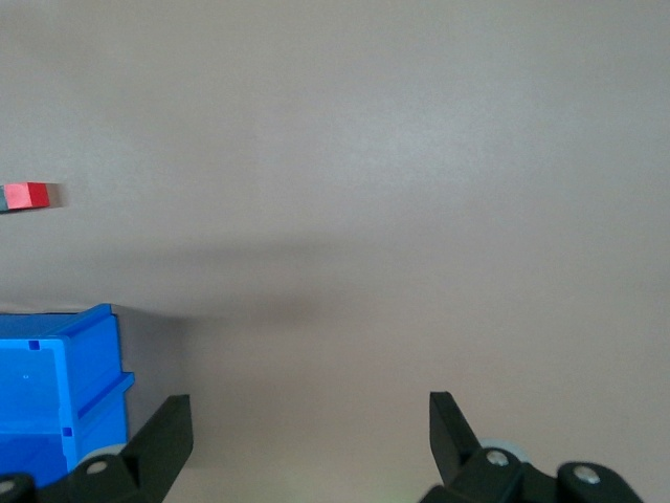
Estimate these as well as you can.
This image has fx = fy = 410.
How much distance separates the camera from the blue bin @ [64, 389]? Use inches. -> About 19.7 in
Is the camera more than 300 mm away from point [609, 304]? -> Yes
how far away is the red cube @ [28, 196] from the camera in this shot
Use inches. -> About 22.2 in
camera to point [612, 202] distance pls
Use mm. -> About 585 mm
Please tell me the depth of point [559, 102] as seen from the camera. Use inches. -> About 22.2 in
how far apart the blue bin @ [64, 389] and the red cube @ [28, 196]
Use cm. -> About 27.4 cm
